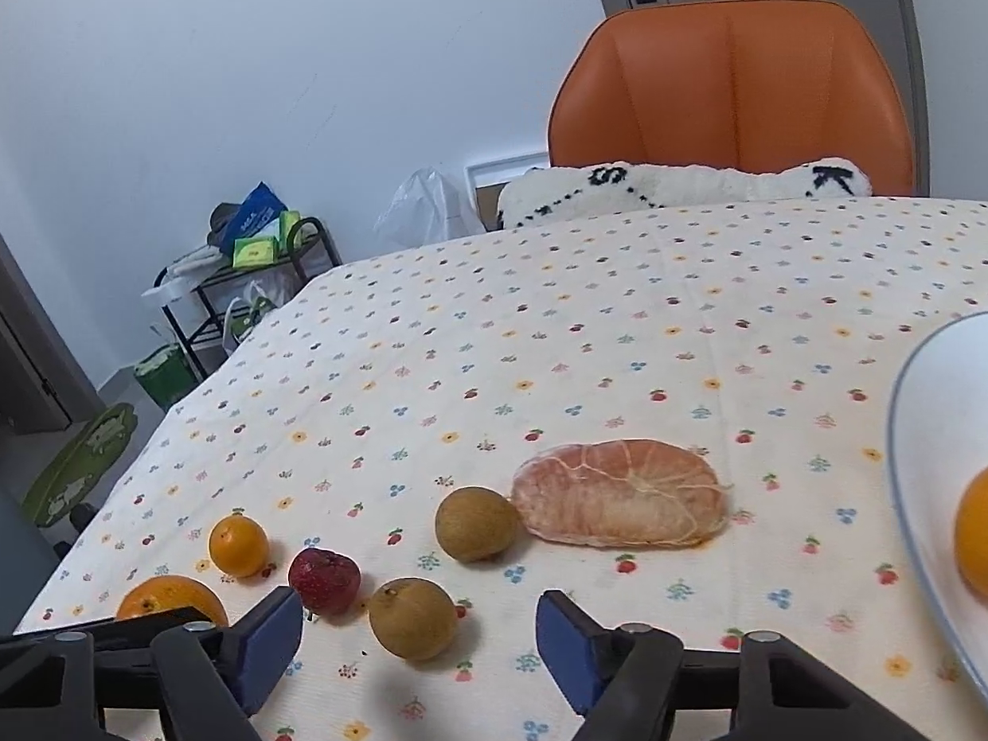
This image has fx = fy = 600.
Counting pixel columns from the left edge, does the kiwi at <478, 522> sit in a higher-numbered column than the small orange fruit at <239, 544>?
yes
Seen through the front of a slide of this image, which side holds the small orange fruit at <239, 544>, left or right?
left
